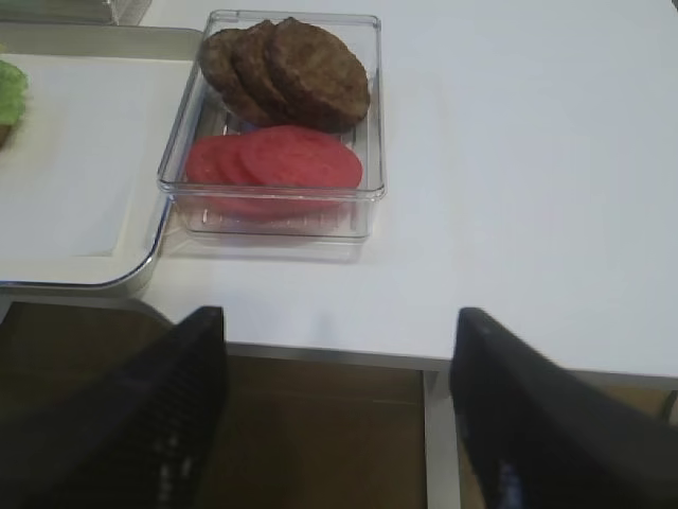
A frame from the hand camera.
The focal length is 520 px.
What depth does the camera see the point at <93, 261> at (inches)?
12.3 inches
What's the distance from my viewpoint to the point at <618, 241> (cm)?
33.9 centimeters
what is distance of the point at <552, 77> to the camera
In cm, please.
44.4 centimeters
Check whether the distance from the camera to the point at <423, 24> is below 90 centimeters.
yep
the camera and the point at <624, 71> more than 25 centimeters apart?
yep
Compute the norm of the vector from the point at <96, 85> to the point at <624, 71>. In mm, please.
444 millimeters
